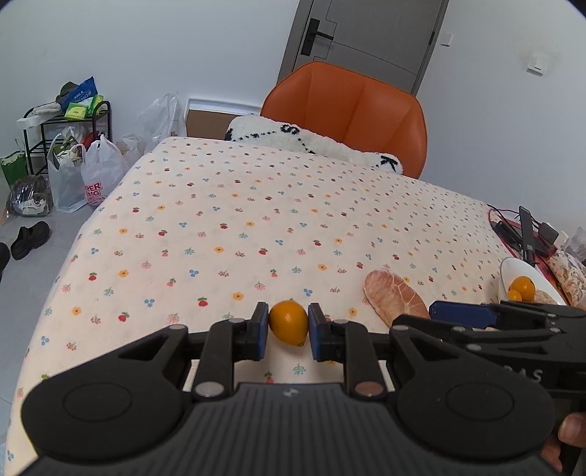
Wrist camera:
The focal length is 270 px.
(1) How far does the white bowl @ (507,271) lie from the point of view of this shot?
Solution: 0.264 m
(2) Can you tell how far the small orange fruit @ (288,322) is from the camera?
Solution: 0.143 m
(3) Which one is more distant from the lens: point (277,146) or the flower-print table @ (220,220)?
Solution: point (277,146)
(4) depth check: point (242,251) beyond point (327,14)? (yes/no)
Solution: no
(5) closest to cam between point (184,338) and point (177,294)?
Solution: point (184,338)
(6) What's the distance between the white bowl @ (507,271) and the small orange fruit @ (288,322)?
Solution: 0.302 m
